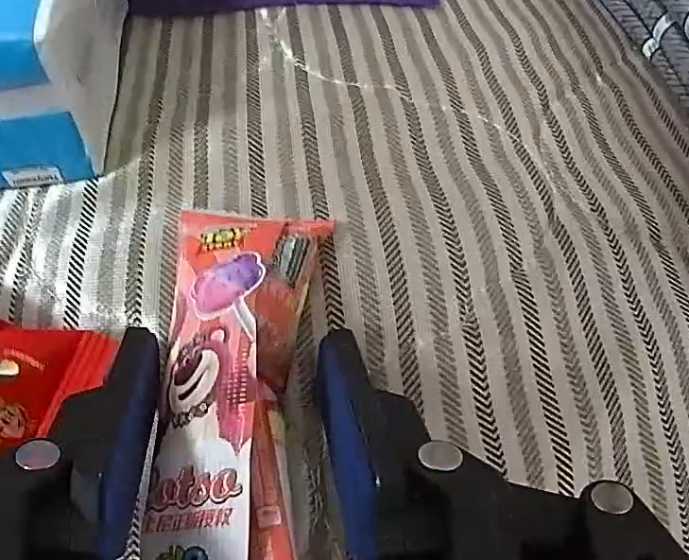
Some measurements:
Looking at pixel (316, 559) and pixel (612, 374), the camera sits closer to pixel (316, 559).
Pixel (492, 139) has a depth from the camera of 0.173 metres.
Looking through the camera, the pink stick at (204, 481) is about 0.100 metres away.
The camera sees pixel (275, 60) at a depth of 0.187 metres.
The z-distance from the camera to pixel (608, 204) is 0.160 metres.
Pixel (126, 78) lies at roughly 0.180 metres from the camera.
